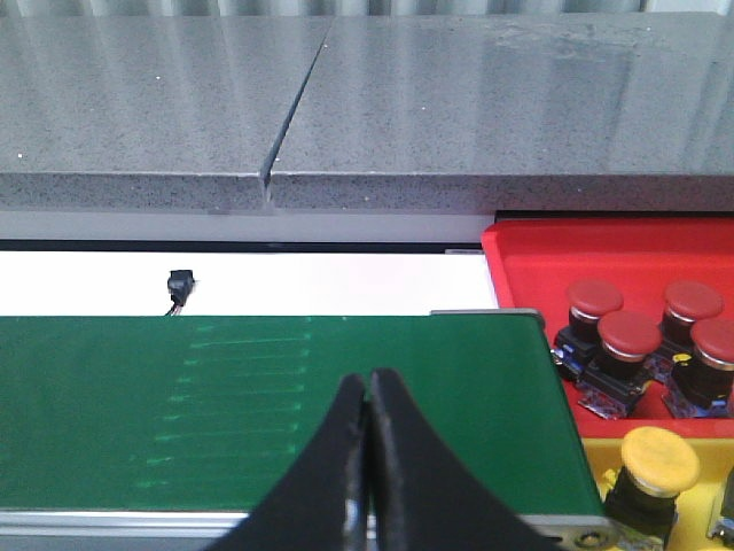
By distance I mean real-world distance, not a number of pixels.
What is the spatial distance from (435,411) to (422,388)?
18 mm

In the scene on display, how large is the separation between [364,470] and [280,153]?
499mm

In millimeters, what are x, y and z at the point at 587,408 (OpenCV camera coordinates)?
(162, 106, 412)

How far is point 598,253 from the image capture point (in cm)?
55.4

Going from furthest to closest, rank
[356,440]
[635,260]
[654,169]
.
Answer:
[635,260]
[654,169]
[356,440]

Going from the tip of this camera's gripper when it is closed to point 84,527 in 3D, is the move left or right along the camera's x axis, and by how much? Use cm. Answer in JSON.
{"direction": "left", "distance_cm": 14.5}

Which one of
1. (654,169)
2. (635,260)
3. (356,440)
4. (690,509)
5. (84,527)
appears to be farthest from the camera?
(635,260)

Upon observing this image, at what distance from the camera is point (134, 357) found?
0.372 m

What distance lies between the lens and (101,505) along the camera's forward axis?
0.949 feet

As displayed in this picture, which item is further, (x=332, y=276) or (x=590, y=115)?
(x=590, y=115)

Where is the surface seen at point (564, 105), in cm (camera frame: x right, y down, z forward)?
(22.8, -17.8, 64.5)

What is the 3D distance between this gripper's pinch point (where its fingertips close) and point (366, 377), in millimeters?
240

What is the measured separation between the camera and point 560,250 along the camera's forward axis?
0.557 metres

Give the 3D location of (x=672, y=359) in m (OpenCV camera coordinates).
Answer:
(0.224, 0.071, 0.413)

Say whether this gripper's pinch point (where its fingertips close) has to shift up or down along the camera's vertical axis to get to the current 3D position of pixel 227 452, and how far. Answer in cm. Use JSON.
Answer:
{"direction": "down", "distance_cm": 7.3}

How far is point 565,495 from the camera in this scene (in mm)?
286

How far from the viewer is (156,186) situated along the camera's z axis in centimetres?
53.2

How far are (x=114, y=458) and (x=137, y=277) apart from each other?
0.275 m

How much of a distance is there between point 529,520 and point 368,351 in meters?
0.139

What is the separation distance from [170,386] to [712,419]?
0.356m

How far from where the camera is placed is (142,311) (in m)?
0.515

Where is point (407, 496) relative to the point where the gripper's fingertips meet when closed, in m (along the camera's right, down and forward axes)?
(0.003, -0.003, -0.046)

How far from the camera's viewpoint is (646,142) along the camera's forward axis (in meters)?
0.555

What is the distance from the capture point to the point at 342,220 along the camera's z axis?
567 mm

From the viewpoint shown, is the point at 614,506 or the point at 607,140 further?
the point at 607,140

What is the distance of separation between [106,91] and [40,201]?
220mm
